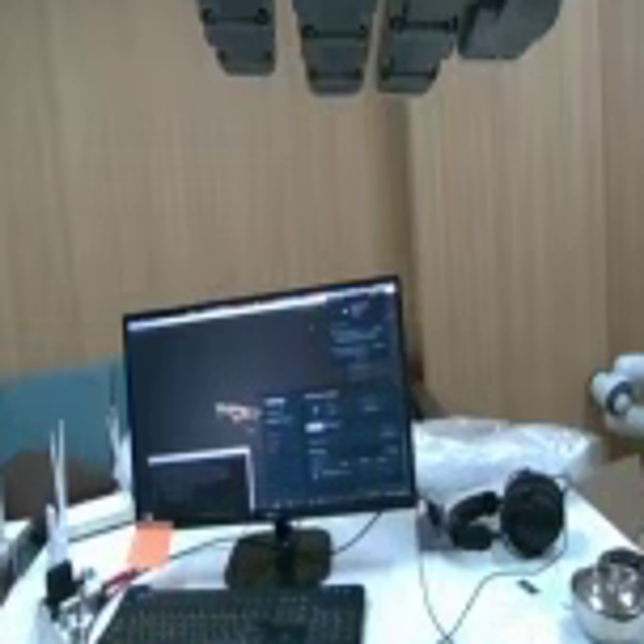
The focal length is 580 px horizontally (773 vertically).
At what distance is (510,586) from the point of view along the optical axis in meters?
1.010

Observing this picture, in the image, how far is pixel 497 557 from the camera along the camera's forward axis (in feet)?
3.572

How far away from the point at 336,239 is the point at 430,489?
186.5cm

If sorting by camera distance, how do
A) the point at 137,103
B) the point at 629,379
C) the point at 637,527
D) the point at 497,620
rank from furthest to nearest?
the point at 137,103, the point at 629,379, the point at 637,527, the point at 497,620

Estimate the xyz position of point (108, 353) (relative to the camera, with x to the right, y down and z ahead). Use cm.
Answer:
(-111.5, 12.5, 297.0)

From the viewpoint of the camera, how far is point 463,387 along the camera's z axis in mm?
2736

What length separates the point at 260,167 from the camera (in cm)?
290.8

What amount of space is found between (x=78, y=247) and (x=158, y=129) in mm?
619

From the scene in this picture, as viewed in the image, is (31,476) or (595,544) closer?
(595,544)

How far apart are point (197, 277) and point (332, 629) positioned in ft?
7.193

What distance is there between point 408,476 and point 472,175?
70.68 inches

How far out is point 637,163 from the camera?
3.000 m

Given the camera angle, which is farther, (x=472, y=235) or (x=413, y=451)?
(x=472, y=235)

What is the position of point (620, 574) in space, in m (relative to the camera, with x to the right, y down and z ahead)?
(0.452, 0.289, 0.901)

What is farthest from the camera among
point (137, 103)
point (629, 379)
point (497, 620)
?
point (137, 103)

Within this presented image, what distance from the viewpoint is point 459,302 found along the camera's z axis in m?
2.708

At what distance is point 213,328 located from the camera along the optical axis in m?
1.136

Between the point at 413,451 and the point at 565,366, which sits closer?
the point at 413,451

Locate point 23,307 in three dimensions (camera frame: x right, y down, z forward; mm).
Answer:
(-1552, -58, 2932)

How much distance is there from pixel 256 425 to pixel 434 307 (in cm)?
171.9

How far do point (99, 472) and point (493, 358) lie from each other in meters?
1.795

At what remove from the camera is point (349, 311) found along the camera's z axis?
3.663 feet

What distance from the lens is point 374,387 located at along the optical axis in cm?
110.9
